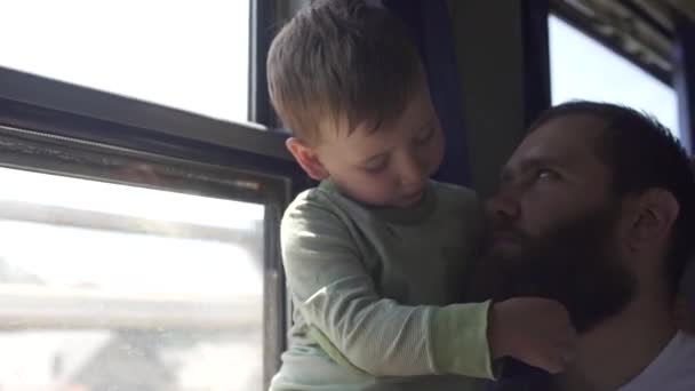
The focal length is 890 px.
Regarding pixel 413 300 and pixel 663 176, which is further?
pixel 663 176

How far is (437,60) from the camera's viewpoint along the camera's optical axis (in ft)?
4.50

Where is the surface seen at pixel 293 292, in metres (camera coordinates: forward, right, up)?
(0.97, -0.06, -0.10)

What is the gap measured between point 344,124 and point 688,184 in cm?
58

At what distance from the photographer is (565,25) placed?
223 cm

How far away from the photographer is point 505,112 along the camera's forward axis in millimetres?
1637

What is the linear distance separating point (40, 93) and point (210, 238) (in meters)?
0.34

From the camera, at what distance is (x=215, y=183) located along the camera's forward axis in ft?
3.86

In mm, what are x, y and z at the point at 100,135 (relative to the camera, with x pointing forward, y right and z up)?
(1005, -280, 68)

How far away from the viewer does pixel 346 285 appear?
90 cm

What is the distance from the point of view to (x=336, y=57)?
0.93 m

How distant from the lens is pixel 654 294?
3.96 ft

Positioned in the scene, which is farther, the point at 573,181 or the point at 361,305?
the point at 573,181

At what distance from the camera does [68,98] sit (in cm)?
97

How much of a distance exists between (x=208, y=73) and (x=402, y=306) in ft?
1.81

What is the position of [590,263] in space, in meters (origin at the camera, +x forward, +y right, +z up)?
(1.15, 0.31, -0.09)

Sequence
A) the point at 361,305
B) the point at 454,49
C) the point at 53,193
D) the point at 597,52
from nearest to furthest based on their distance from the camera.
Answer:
the point at 361,305, the point at 53,193, the point at 454,49, the point at 597,52

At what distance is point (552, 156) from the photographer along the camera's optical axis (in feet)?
3.92

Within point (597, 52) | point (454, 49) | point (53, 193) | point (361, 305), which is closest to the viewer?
point (361, 305)

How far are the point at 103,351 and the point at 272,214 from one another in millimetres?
317

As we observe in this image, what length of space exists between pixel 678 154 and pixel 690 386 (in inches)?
13.4

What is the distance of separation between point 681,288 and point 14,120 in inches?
34.5

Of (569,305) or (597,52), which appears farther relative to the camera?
(597,52)
